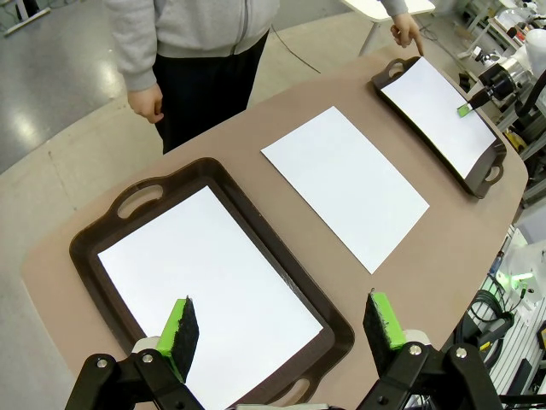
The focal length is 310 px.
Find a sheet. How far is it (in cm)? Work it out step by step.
Location: (345, 179)
Endpoints: (298, 127), (401, 240)
Span in pixels = √((401 - 298)² + (240 - 127)²) = 153 px
Actual span ≈ 29.6 cm
Distance from the camera = focal length × actual span / span in pixels = 310 × 29.6 / 153 = 60.0 cm
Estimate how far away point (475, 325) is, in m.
0.644
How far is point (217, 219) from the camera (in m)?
0.488
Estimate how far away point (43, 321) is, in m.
0.371
